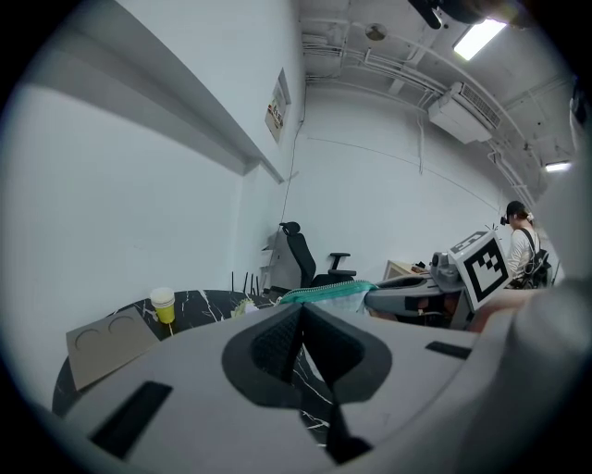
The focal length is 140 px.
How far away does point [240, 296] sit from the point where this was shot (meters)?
about 0.56 m
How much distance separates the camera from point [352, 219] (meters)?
about 1.65 m
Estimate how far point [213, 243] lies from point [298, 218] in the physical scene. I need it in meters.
about 1.10 m
